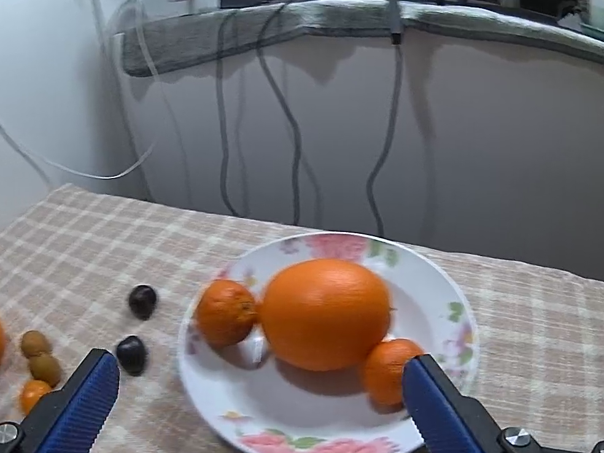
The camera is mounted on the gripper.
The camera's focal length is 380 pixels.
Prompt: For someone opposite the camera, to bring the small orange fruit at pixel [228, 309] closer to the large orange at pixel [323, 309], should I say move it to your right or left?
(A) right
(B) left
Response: B

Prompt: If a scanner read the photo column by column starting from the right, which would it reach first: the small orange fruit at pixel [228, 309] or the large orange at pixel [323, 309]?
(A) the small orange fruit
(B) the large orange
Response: B

